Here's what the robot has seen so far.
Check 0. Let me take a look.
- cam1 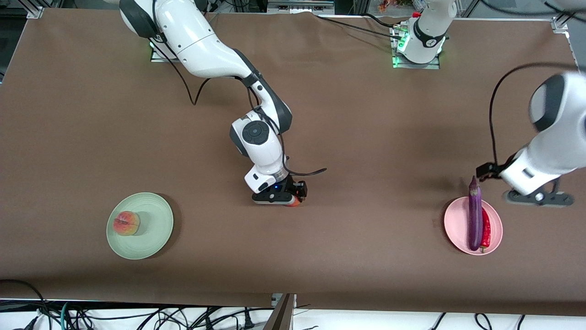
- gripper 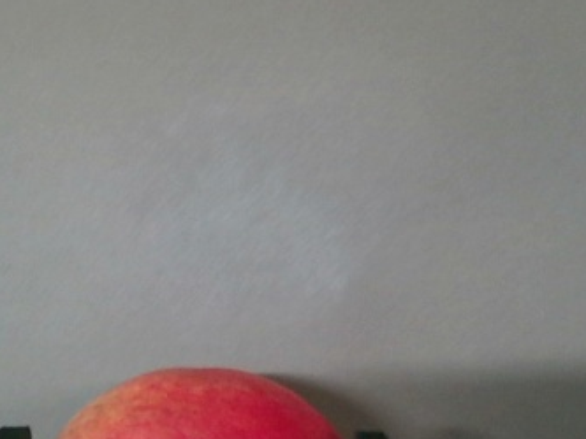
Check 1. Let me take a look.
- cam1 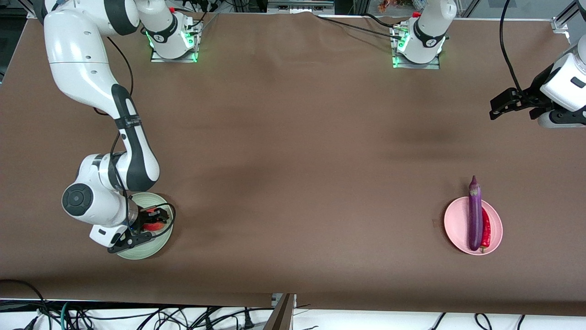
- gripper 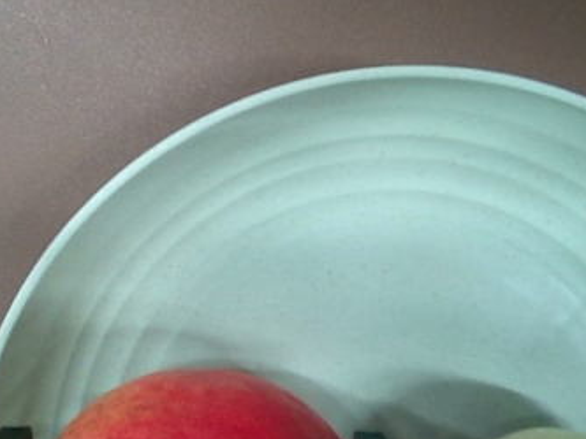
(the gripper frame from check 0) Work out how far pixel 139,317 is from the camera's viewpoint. 20.4cm
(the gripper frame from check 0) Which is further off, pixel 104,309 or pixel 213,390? pixel 104,309
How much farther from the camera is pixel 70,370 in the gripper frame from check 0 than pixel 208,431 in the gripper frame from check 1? 6.2cm
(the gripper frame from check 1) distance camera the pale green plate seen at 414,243 19.3cm
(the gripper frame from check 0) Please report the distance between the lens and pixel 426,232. 19.2cm
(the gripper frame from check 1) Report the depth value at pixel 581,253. 19.6cm
